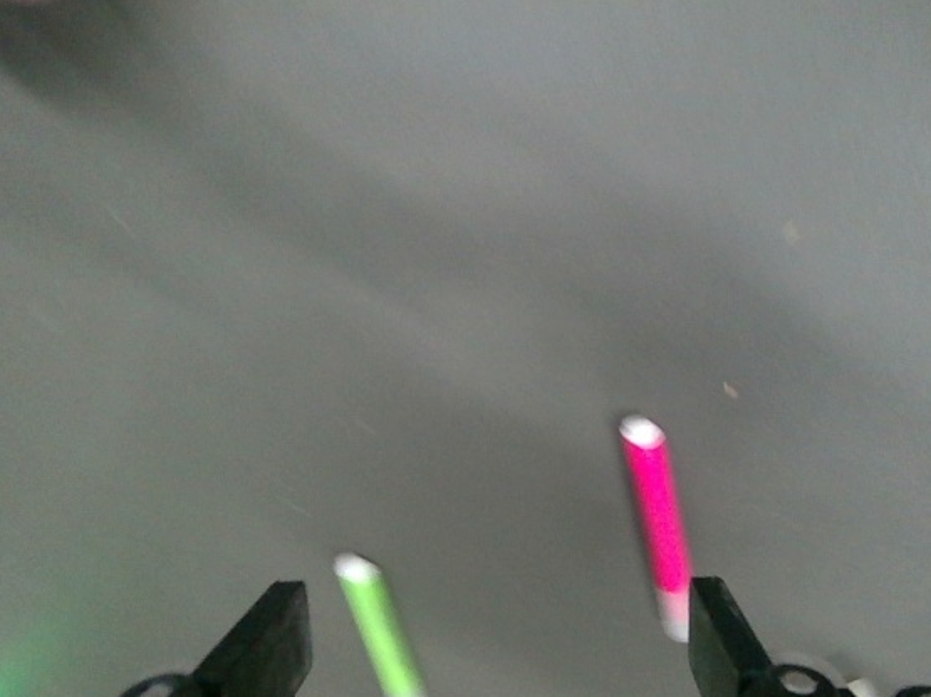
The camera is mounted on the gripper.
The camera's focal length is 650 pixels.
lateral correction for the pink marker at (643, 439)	right
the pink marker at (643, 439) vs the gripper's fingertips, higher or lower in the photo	higher
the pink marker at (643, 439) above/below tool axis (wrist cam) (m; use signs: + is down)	-0.022
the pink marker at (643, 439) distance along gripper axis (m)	0.134
